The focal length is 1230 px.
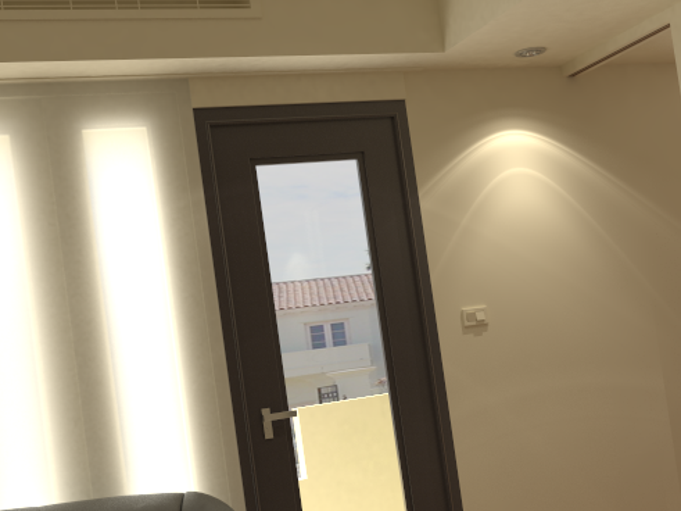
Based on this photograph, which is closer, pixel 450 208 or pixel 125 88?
pixel 125 88

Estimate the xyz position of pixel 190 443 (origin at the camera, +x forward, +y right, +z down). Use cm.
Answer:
(515, -62, 78)

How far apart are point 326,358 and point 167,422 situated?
78cm

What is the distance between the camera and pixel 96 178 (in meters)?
5.17

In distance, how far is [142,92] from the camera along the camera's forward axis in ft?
17.4

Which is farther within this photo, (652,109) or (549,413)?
(652,109)

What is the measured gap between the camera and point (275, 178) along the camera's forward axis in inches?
218

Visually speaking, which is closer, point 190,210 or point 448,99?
point 190,210

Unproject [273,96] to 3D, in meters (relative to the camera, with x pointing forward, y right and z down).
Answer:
(5.50, -0.29, -0.70)

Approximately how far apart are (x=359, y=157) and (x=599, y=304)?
1.40 metres

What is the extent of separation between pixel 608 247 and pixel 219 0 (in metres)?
2.22

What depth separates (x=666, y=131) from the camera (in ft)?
20.5

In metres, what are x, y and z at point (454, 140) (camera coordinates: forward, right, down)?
(5.81, 0.54, -0.54)

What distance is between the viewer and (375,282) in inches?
221

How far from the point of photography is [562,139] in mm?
6023

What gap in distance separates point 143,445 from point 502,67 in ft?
8.10

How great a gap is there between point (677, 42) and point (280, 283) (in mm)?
2008

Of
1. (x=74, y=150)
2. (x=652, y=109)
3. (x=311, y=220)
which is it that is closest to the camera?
(x=74, y=150)

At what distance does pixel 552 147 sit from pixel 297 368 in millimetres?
1696

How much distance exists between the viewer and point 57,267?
5064mm

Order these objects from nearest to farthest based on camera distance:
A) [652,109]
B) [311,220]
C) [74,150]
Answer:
[74,150] < [311,220] < [652,109]

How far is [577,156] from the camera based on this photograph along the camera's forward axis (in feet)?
19.8

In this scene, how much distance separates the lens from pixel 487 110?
19.3ft
